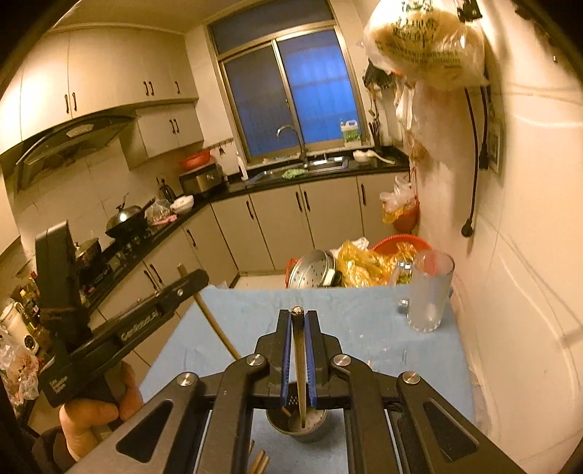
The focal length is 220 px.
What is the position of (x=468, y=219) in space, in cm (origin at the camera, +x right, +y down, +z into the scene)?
(44.7, -9.8, 44.6)

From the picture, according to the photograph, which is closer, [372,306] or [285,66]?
[372,306]

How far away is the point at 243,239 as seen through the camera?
5.673 ft

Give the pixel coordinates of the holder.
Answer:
(299,424)

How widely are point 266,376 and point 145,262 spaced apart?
4.101 ft

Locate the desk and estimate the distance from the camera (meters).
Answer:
(368,330), 0.428 meters

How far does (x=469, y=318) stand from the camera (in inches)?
19.32

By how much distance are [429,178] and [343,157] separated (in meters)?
0.930

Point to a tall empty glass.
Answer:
(430,291)

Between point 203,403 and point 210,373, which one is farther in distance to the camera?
point 210,373

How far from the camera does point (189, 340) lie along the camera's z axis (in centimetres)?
50.4

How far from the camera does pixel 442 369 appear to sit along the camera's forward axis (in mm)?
301

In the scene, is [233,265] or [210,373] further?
[233,265]

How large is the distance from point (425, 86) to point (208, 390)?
61.4 centimetres

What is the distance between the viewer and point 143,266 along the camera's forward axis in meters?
1.012

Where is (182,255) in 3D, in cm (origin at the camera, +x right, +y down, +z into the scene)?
(-72.4, -1.5, 130.7)

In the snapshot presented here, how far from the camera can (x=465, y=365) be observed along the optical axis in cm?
28.6

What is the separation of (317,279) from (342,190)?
0.679m

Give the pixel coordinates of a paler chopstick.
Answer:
[300,371]

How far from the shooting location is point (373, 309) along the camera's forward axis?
46.9 cm

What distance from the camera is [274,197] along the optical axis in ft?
4.775
